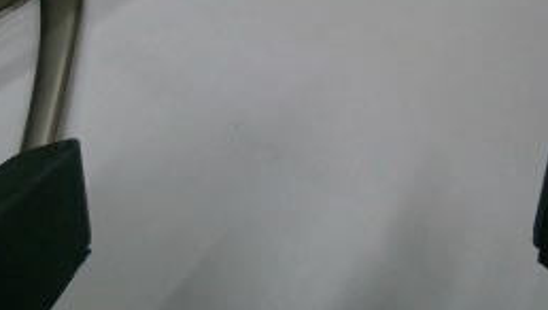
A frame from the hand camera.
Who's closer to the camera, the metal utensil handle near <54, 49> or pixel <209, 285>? pixel <209, 285>
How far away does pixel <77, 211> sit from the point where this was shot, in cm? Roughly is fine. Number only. 8
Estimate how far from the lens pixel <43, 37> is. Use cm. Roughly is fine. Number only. 17
